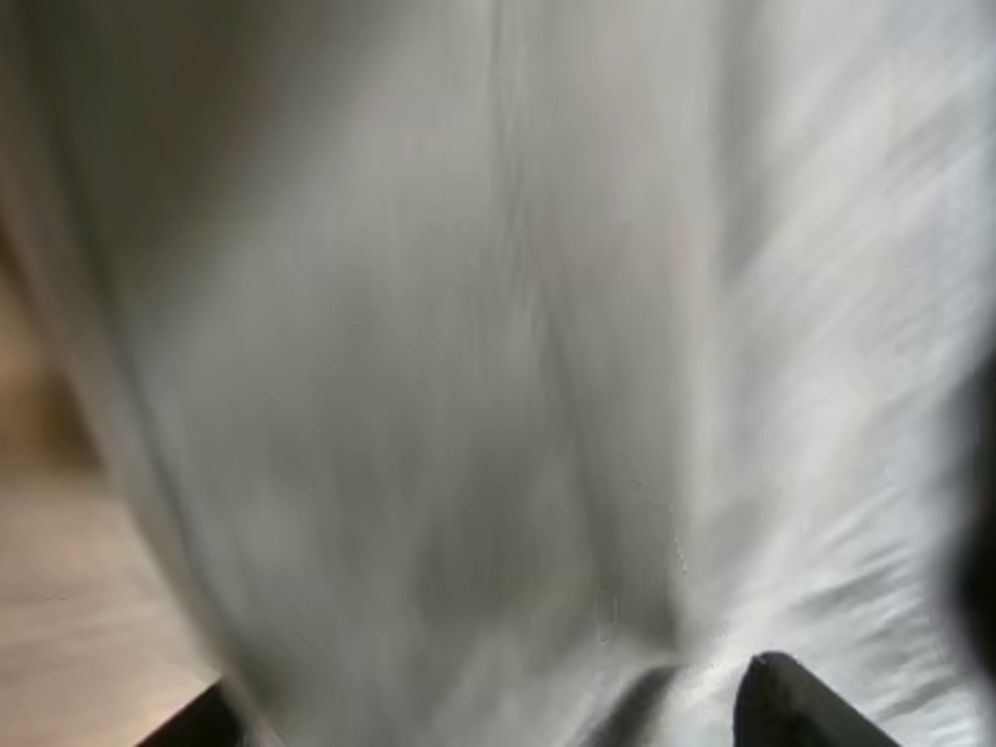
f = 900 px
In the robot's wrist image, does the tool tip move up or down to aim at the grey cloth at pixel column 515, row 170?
up
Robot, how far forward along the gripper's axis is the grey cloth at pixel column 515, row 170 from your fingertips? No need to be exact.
1 inch
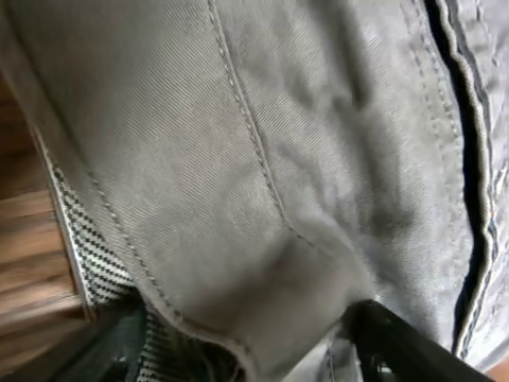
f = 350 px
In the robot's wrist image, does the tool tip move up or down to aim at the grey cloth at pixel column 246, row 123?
up
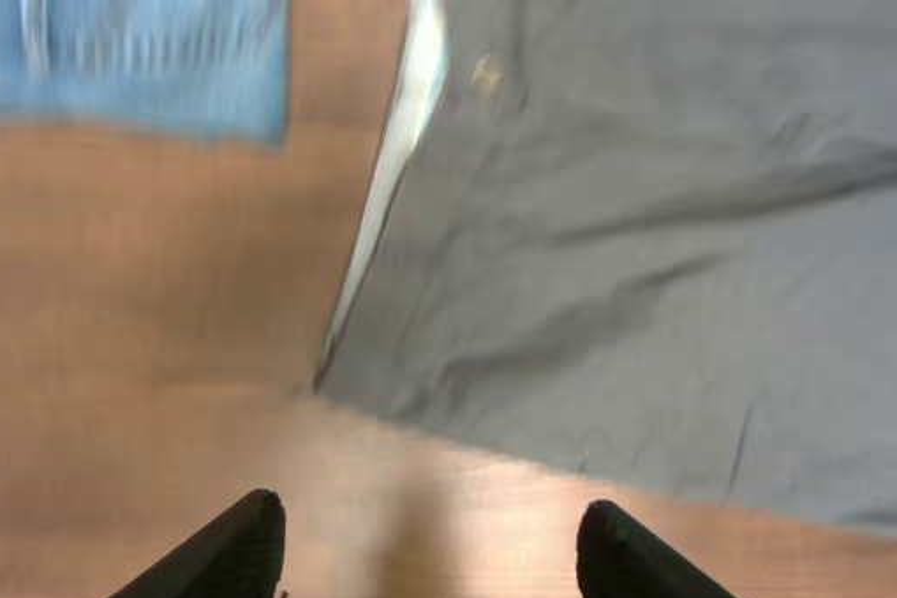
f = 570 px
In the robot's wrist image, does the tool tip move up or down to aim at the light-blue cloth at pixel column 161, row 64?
up
